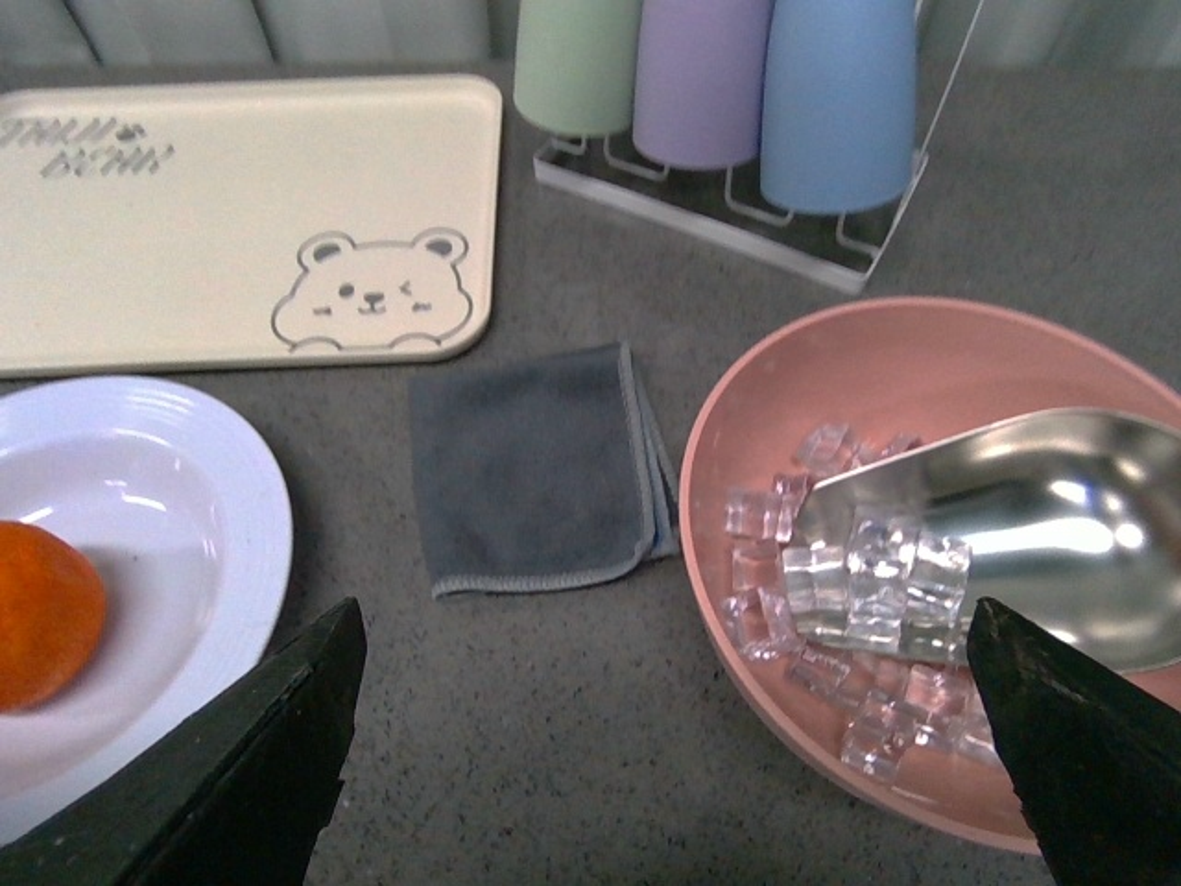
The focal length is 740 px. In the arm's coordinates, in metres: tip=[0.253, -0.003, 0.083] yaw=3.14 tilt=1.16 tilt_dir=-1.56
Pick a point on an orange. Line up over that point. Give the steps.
Orange: at (50, 589)
Where the gripper would land: (630, 850)
Error right in the picture ≈ -0.225 m
Error up in the picture ≈ 0.082 m
Picture right, in the arm's axes = (cos(yaw), sin(yaw)) = (cos(3.14), sin(3.14)) = (-1.000, 0.002)
Picture up, in the arm's axes = (-sin(yaw), cos(yaw)) = (-0.002, -1.000)
Move = error right × picture right + error up × picture up = -0.225 × (-1.000, 0.002) + 0.082 × (-0.002, -1.000) = (0.225, -0.082) m
Target = tip + move = (0.253, -0.003) + (0.225, -0.082) = (0.478, -0.085) m
Distance to move = √(0.225² + (-0.082)²) = 0.239 m
Already lined up (within 0.02 m)? 0.239 ≥ 0.02, so no
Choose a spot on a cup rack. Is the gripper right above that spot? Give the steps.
Cup rack: at (720, 207)
Where the gripper would land: (630, 850)
Error right in the picture ≈ 0.064 m
Error up in the picture ≈ 0.355 m
Picture right, in the arm's axes = (cos(yaw), sin(yaw)) = (cos(3.14), sin(3.14)) = (-1.000, 0.002)
Picture up, in the arm's axes = (-sin(yaw), cos(yaw)) = (-0.002, -1.000)
Move = error right × picture right + error up × picture up = 0.064 × (-1.000, 0.002) + 0.355 × (-0.002, -1.000) = (-0.065, -0.355) m
Target = tip + move = (0.253, -0.003) + (-0.065, -0.355) = (0.188, -0.358) m
Distance to move = √((-0.065)² + (-0.355)²) = 0.361 m
Lined up (within 0.02 m)? 0.361 ≥ 0.02, so no
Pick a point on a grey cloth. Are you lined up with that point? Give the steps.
Grey cloth: at (543, 471)
Where the gripper would land: (630, 850)
Error right in the picture ≈ -0.039 m
Error up in the picture ≈ 0.162 m
Picture right, in the arm's axes = (cos(yaw), sin(yaw)) = (cos(3.14), sin(3.14)) = (-1.000, 0.002)
Picture up, in the arm's axes = (-sin(yaw), cos(yaw)) = (-0.002, -1.000)
Move = error right × picture right + error up × picture up = -0.039 × (-1.000, 0.002) + 0.162 × (-0.002, -1.000) = (0.039, -0.162) m
Target = tip + move = (0.253, -0.003) + (0.039, -0.162) = (0.292, -0.165) m
Distance to move = √(0.039² + (-0.162)²) = 0.167 m
Lined up (within 0.02 m)? 0.167 ≥ 0.02, so no
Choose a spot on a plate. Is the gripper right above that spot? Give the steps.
Plate: at (144, 471)
Where the gripper would land: (630, 850)
Error right in the picture ≈ -0.232 m
Error up in the picture ≈ 0.159 m
Picture right, in the arm's axes = (cos(yaw), sin(yaw)) = (cos(3.14), sin(3.14)) = (-1.000, 0.002)
Picture up, in the arm's axes = (-sin(yaw), cos(yaw)) = (-0.002, -1.000)
Move = error right × picture right + error up × picture up = -0.232 × (-1.000, 0.002) + 0.159 × (-0.002, -1.000) = (0.232, -0.159) m
Target = tip + move = (0.253, -0.003) + (0.232, -0.159) = (0.485, -0.162) m
Distance to move = √(0.232² + (-0.159)²) = 0.281 m
Lined up (within 0.02 m)? 0.281 ≥ 0.02, so no
